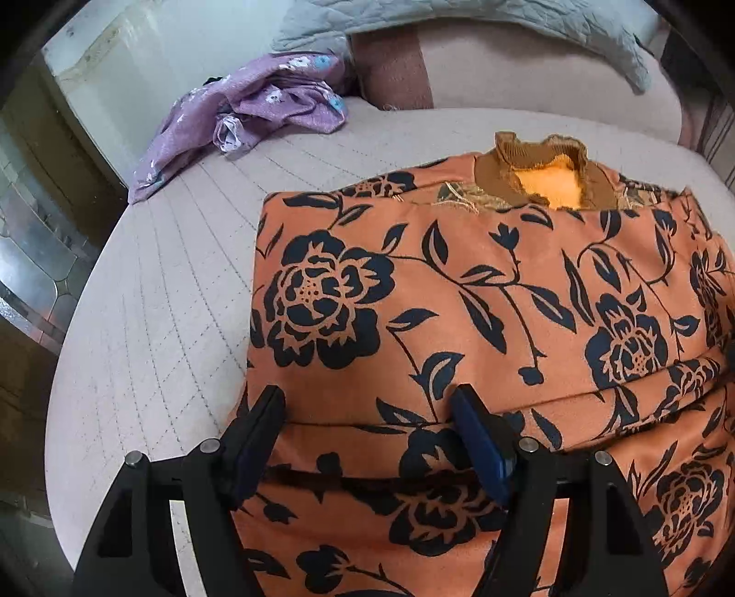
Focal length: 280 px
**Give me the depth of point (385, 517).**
9.3 cm

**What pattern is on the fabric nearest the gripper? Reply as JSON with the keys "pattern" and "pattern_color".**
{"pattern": "flowers and leaves", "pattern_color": "black"}

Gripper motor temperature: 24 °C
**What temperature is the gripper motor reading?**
The gripper motor is reading 24 °C.

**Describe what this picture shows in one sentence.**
A two-sided black gripper is over a folded orange garment with dark flowers on a pale quilted surface, with a crumpled purple cloth and cushions behind it.

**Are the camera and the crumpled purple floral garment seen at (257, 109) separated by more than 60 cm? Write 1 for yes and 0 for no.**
0

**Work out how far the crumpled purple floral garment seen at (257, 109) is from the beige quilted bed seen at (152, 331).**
27.9 cm

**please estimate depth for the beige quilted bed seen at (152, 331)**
19.7 cm

